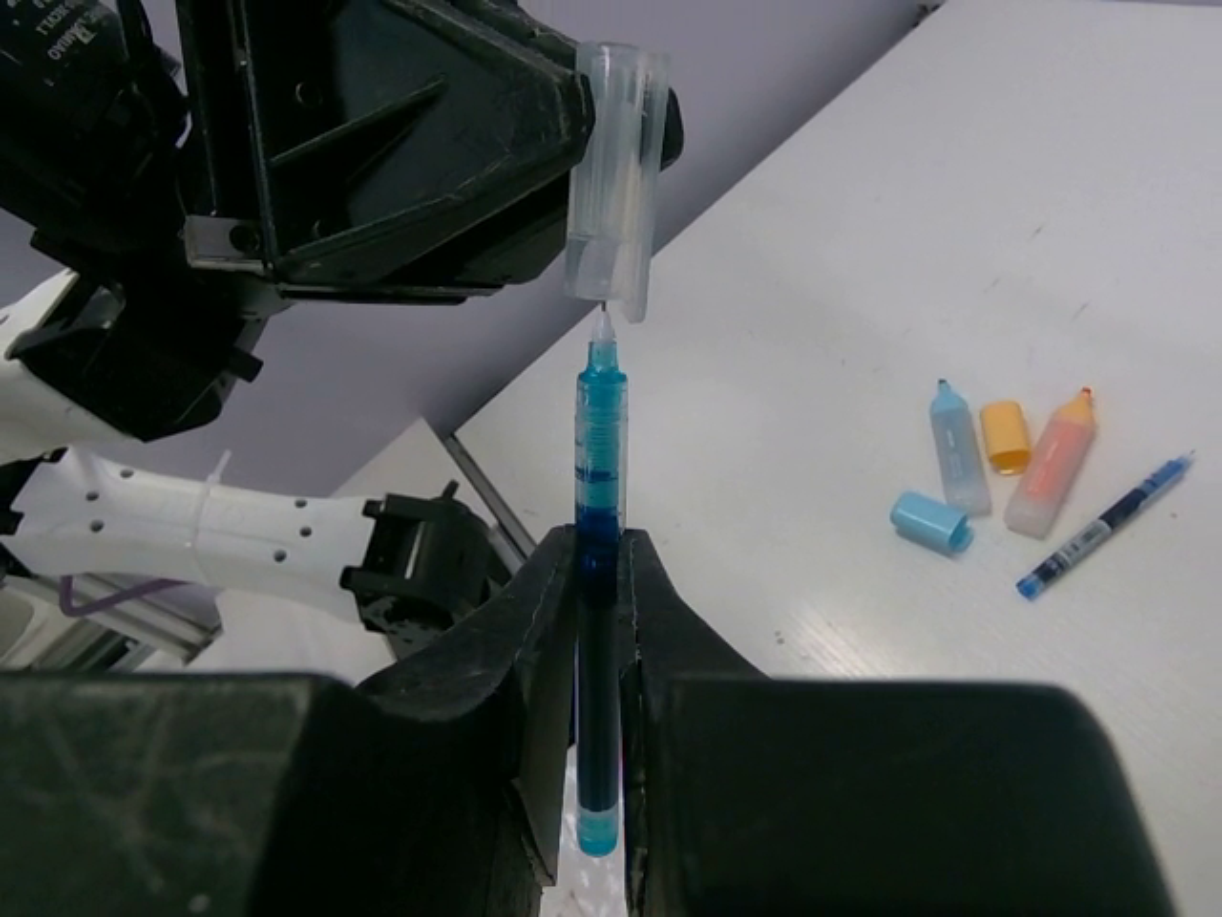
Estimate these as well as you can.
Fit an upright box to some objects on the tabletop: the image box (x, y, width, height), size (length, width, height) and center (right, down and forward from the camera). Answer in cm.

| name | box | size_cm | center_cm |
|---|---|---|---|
| blue cap | [890, 491, 84, 63] | [4.2, 2.6, 1.7] | [19.0, 4.0, 44.0] |
| orange cap | [980, 401, 51, 75] | [4.3, 2.4, 1.7] | [24.1, -1.1, 44.8] |

